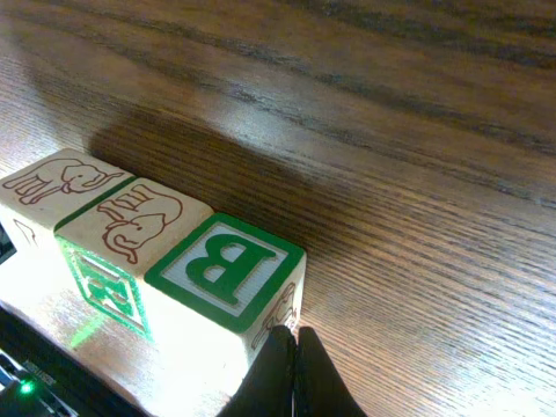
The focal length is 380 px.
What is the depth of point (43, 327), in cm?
35.6
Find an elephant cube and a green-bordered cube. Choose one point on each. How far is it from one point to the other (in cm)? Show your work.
Elephant cube: pixel (121, 236), depth ≈ 9.5 cm
Green-bordered cube: pixel (231, 272), depth ≈ 8.9 cm
Offset across the image ≈ 3.0 cm
Depth offset = 9.5 - 8.9 = 0.6 cm
Distance = sqrt(offset across the image^2 + depth offset^2) = sqrt(3.0^2 + 0.6^2) = 3.1 cm
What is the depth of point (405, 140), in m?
0.069
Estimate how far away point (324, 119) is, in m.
0.075
